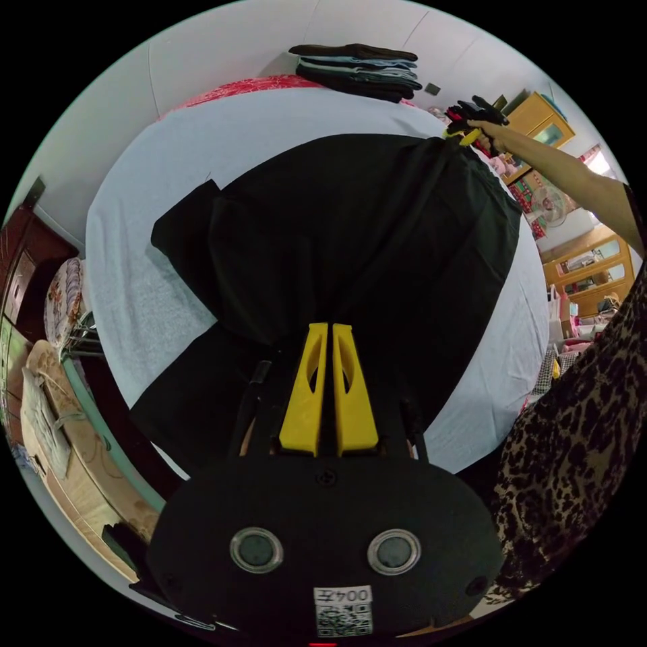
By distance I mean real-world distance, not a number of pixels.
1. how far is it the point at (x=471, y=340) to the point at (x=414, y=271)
The actual distance between the point at (x=471, y=340) and the point at (x=414, y=271) is close to 12.6 centimetres.
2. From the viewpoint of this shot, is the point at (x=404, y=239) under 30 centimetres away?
yes
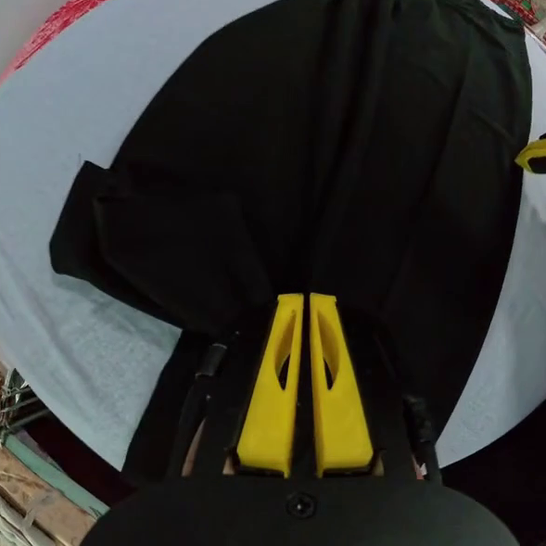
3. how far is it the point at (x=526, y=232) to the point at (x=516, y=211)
The actual distance between the point at (x=526, y=232) and the point at (x=516, y=211) is close to 2.7 centimetres.
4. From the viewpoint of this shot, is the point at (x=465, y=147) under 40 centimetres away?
yes
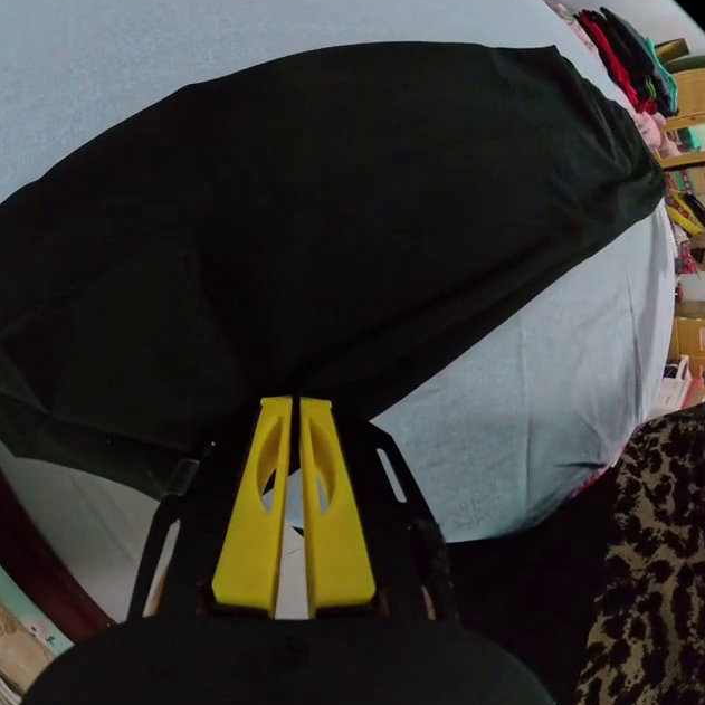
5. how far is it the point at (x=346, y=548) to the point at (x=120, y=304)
The actual distance between the point at (x=346, y=548) and the point at (x=120, y=304) is close to 14.6 centimetres.
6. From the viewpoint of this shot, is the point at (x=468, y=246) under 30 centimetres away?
yes
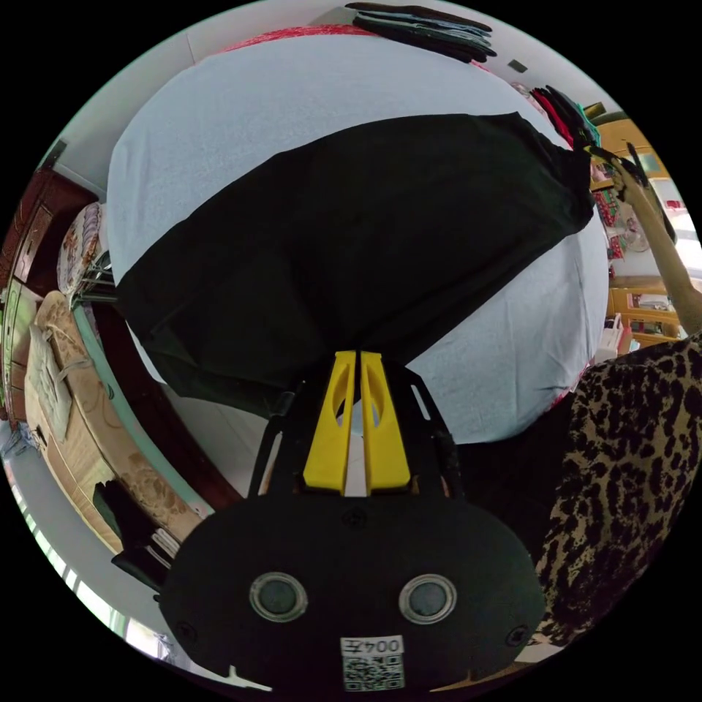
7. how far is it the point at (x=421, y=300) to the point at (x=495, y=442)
The actual distance between the point at (x=421, y=300) and the point at (x=495, y=442) is close to 22.4 centimetres.
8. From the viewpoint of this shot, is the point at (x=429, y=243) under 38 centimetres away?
yes
